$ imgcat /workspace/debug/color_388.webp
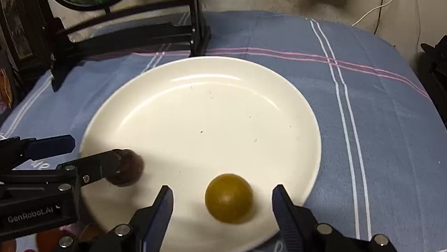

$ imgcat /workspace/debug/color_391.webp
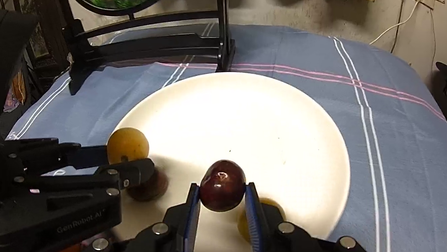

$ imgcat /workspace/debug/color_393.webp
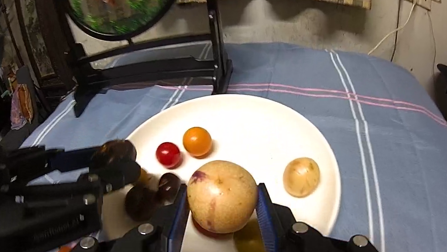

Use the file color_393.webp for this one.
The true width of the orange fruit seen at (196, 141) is 3.8 cm.
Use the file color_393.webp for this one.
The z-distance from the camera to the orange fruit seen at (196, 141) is 23.6 cm.
